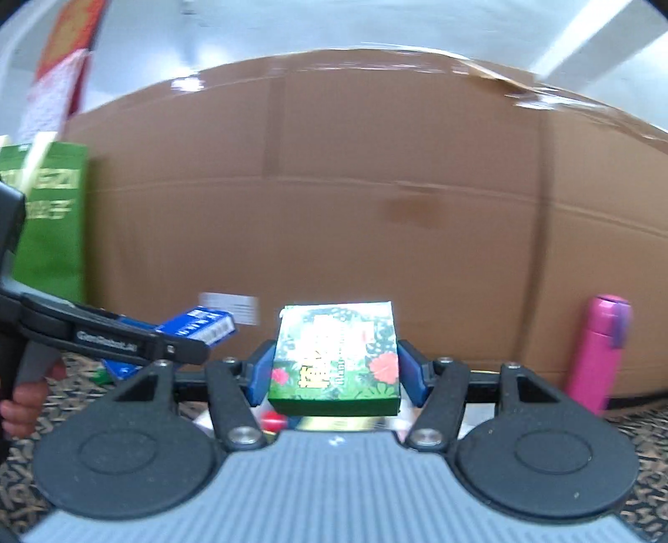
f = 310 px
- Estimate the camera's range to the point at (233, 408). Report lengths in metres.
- 0.065 metres from the camera.
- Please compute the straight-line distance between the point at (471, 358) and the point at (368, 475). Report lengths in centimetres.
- The distance is about 34.2 centimetres.
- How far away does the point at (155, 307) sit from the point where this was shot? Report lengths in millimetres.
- That's 415 millimetres.
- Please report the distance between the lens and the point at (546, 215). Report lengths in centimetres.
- It's roughly 29.0 centimetres from the lens.
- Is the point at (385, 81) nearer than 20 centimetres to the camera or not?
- No.
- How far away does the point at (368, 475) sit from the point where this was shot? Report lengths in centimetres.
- Depth: 4.6 centimetres.
